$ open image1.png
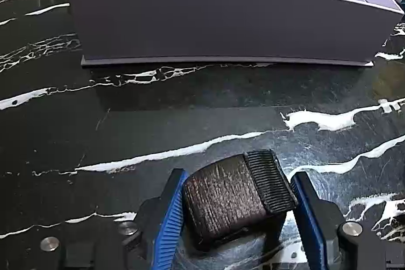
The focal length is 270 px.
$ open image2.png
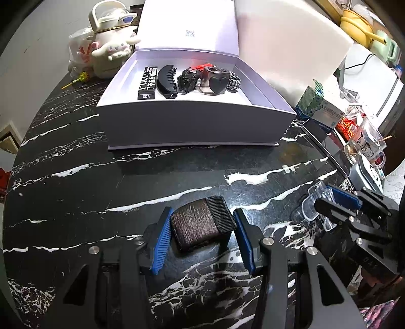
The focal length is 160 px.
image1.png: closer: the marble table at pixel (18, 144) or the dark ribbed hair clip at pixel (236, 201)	dark ribbed hair clip
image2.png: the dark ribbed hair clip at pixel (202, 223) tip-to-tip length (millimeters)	39
